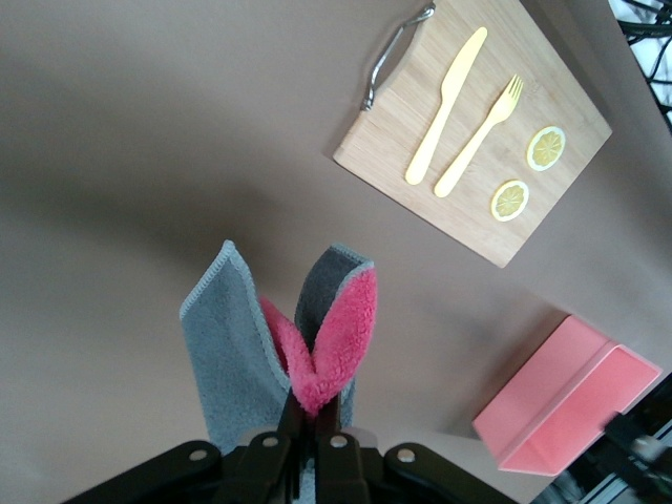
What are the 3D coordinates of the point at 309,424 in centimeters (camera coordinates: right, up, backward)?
(-1.0, -5.8, -13.9)

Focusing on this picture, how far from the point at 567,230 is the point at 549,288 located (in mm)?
113

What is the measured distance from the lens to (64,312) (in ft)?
1.368

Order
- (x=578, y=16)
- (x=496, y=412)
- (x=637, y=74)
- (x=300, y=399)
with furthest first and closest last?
1. (x=496, y=412)
2. (x=637, y=74)
3. (x=578, y=16)
4. (x=300, y=399)

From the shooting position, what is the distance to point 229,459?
0.116 metres

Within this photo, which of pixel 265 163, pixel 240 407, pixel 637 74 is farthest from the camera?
pixel 637 74

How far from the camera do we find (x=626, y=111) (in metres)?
0.558

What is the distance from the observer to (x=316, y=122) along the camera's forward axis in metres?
0.413

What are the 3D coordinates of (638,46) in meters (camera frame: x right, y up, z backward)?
(0.386, 0.271, -0.521)

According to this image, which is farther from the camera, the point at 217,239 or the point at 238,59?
the point at 217,239

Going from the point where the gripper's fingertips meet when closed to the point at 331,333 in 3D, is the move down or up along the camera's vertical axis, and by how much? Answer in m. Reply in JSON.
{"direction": "up", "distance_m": 0.033}

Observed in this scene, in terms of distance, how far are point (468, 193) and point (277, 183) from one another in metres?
0.249

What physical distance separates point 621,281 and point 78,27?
2.944ft

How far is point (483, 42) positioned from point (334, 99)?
175 millimetres

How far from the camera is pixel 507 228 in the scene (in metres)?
0.582

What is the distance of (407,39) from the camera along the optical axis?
0.405 meters

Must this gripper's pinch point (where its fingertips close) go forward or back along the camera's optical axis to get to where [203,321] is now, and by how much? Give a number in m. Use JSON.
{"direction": "forward", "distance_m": 0.039}

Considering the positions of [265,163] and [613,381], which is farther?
[613,381]

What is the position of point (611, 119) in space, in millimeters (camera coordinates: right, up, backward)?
(375, 189, -555)

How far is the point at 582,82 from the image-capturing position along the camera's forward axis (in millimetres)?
506

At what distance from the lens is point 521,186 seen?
21.71 inches

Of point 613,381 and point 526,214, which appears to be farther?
point 613,381

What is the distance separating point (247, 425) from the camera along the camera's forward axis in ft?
0.624

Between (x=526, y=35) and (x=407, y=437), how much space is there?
678 millimetres

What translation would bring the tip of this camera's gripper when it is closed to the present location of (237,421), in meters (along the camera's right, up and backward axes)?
(-0.038, -0.017, -0.030)

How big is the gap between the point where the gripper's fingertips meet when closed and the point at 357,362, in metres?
0.031

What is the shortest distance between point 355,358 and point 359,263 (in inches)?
1.82
